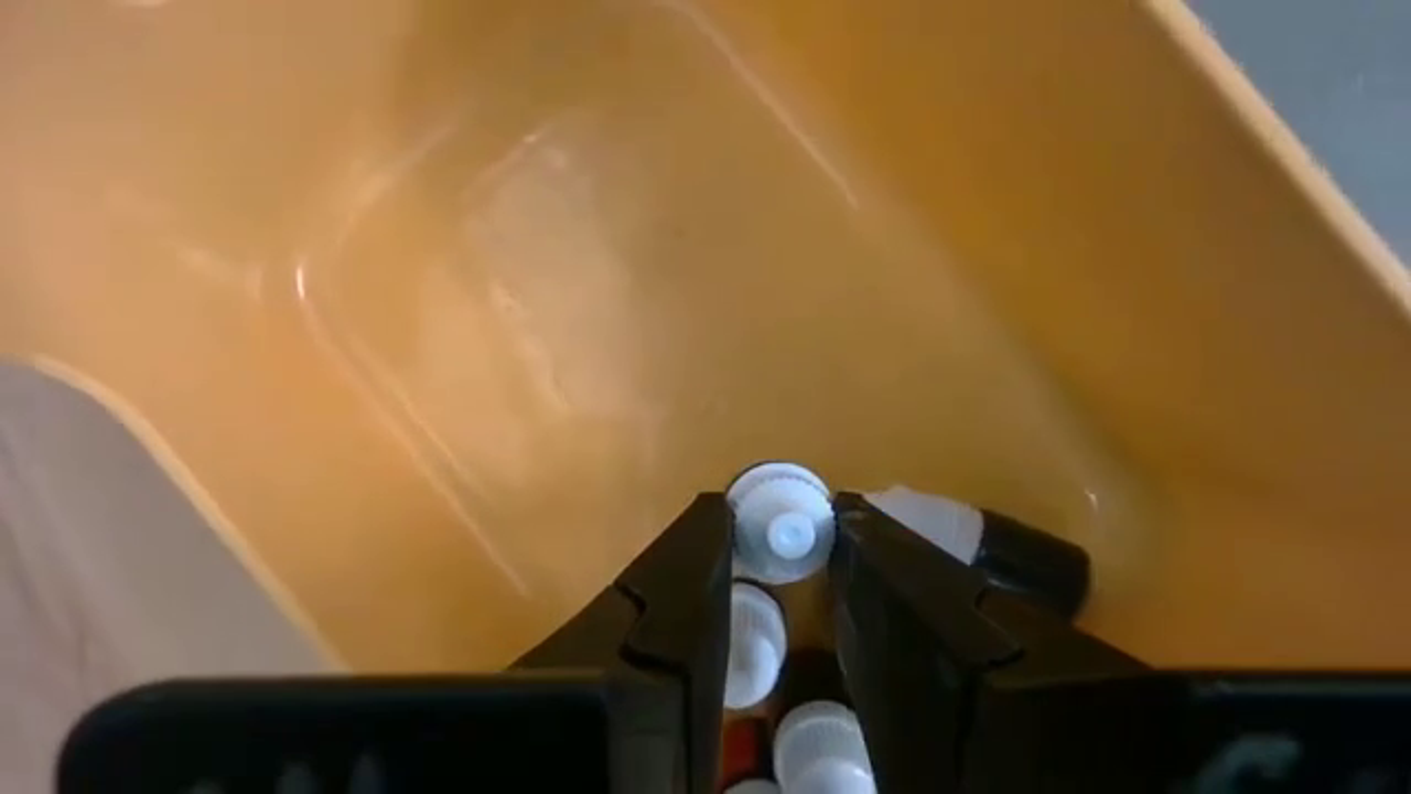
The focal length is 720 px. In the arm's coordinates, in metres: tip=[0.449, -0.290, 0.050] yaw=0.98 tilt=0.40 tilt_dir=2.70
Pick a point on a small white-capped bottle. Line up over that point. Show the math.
Small white-capped bottle: pixel (777, 523)
Going straight down, the gripper lands at: (786, 520)
Error right in the image ≈ -0.001 m
Error up in the image ≈ 0.000 m
Image right, in the arm's axes = (cos(yaw), sin(yaw)) = (cos(0.98), sin(0.98)) = (0.557, 0.830)
Image up, in the arm's axes = (-sin(yaw), cos(yaw)) = (-0.830, 0.557)
Move = error right × image right + error up × image up = -0.001 × (0.557, 0.830) + 0.000 × (-0.830, 0.557) = (-0.001, -0.001) m
New position = tip + move = (0.449, -0.290) + (-0.001, -0.001) = (0.448, -0.291) m
Distance to move = √((-0.001)² + (-0.001)²) = 0.001 m
Lined up before moving (within 0.02 m)? 0.001 < 0.02, so yes
